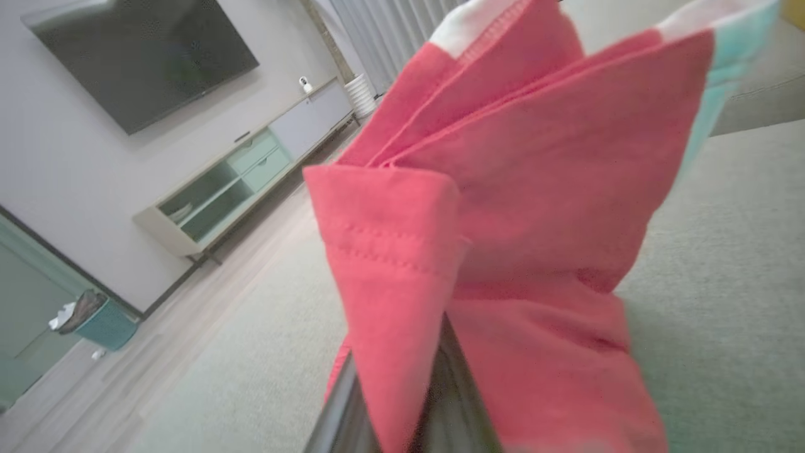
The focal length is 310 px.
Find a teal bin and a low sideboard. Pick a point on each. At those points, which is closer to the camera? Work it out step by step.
Teal bin: at (104, 321), depth ~ 168.0 cm
Low sideboard: at (246, 182), depth ~ 213.3 cm
Compare the depths: 168.0 < 213.3
Answer: teal bin
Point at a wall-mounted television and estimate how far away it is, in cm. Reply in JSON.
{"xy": [138, 56], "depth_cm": 188.8}
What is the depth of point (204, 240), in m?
1.910
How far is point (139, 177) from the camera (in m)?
1.893
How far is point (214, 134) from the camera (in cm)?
228.0
